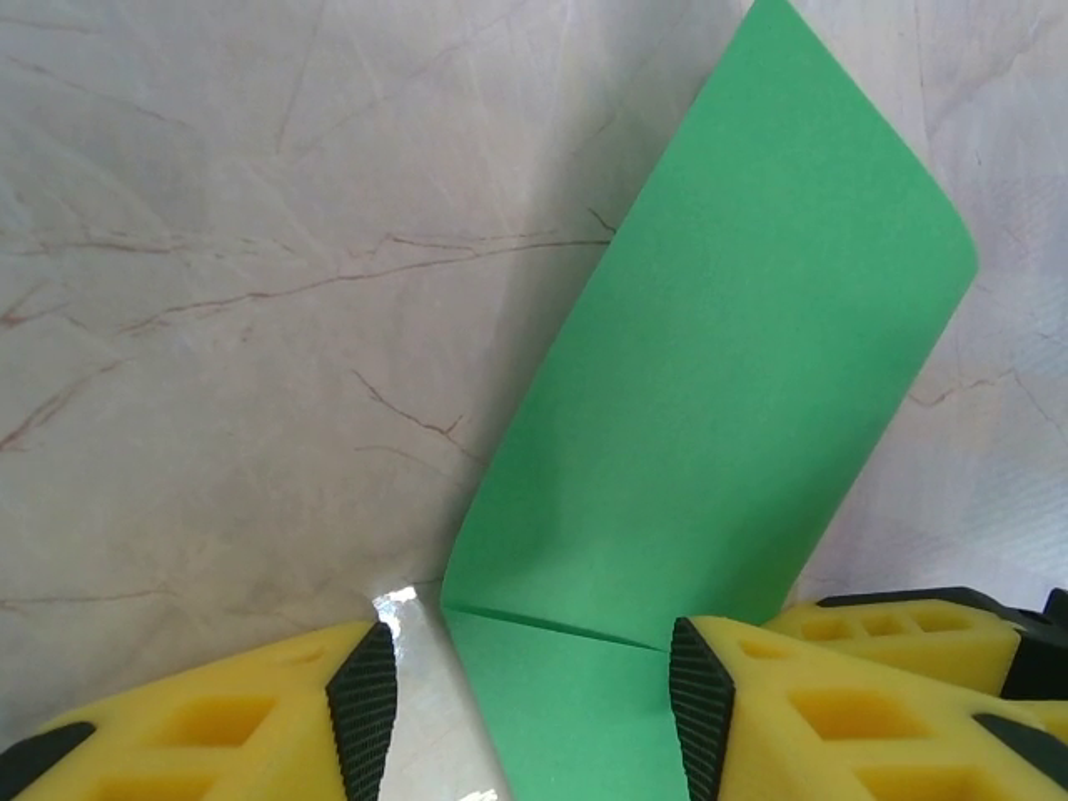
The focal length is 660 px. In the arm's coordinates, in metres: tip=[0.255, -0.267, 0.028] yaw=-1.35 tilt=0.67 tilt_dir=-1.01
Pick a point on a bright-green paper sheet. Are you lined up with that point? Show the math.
Bright-green paper sheet: at (761, 312)
Going straight down, the gripper lands at: (486, 615)
Error right in the image: about 0.061 m
Error up in the image: about 0.043 m
Image right, in the arm's axes = (cos(yaw), sin(yaw)) = (cos(-1.35), sin(-1.35)) = (0.219, -0.976)
Image up, in the arm's axes = (-sin(yaw), cos(yaw)) = (0.976, 0.219)
Move = error right * image right + error up * image up = 0.061 * (0.219, -0.976) + 0.043 * (0.976, 0.219) = (0.055, -0.050) m
New position = tip + move = (0.255, -0.267) + (0.055, -0.050) = (0.310, -0.317) m
Distance to move = sqrt(0.055^2 + (-0.050)^2) = 0.074 m
Lined up (within 0.02 m)? 0.074 >= 0.02, so no
